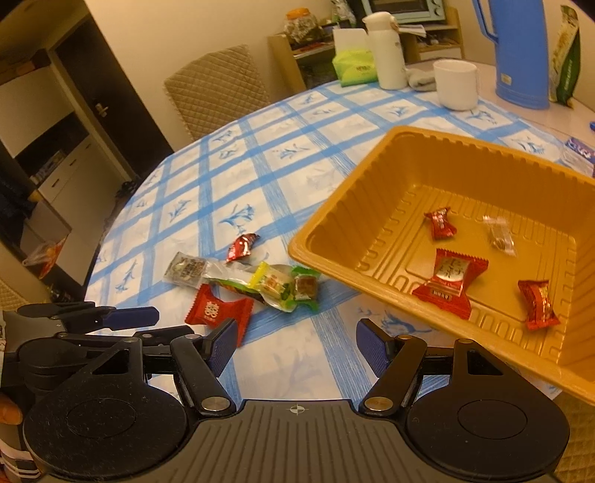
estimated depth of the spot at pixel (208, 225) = 399 mm
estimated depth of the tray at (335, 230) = 242 mm
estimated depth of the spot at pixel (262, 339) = 252 mm
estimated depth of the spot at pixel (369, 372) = 201 mm
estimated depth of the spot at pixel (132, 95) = 2214 mm
